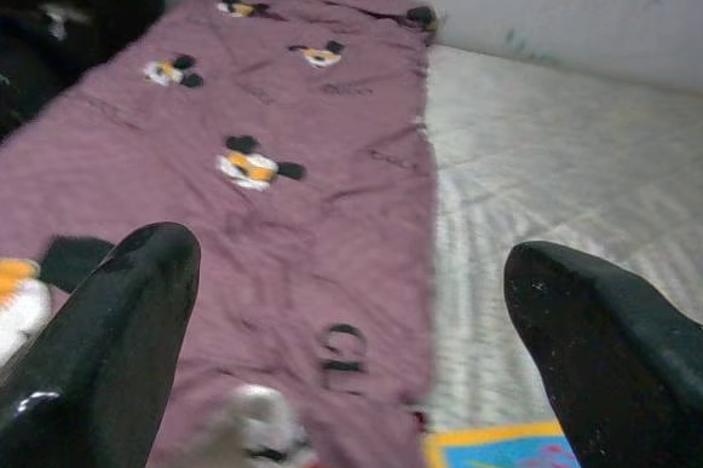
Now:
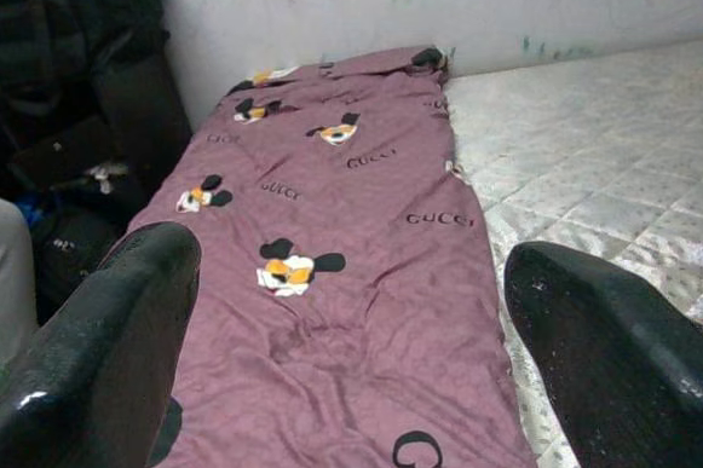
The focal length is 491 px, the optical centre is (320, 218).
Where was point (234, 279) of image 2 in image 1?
[196, 159]
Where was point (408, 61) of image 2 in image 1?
[403, 12]
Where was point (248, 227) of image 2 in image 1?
[216, 116]
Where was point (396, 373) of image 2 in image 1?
[336, 276]
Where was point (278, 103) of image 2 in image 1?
[266, 7]
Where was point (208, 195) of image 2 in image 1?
[179, 73]
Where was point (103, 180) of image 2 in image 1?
[59, 23]
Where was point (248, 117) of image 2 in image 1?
[232, 11]
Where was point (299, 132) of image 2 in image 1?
[282, 43]
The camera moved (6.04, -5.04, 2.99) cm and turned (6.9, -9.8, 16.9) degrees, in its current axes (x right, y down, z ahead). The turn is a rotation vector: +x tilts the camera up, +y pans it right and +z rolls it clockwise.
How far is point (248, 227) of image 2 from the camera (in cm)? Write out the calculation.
Same point in image 1: (216, 116)
Lens distortion: small
Without the rotation = (216, 116) rotated by (-6.9, 9.8, -16.9) degrees = (286, 199)
Parallax in x = 286 - 248 = 38 px
Pixels from centre = 286 - 320 = -34 px
Depth = (focal length * move right - pixels from centre * move ahead) / parallax = (491 * 6.04 - (-34) * 2.99) / 38 = (2965.64 - (-101.66)) / 38 = 3067.3 / 38 = 80.7 cm
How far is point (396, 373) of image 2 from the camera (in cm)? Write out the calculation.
Same point in image 1: (336, 276)
Lens distortion: small
Without the rotation = (336, 276) rotated by (-6.9, 9.8, -16.9) degrees = (448, 318)
Parallax in y = 318 - 373 = -55 px
Pixels from centre = 318 - 218 = 100 px
Depth = (focal length * move down - pixels from centre * move ahead) / parallax = (491 * (-5.04) - 100 * 2.99) / (-55) = (-2474.64 - 299) / (-55) = -2773.64 / (-55) = 50.4 cm
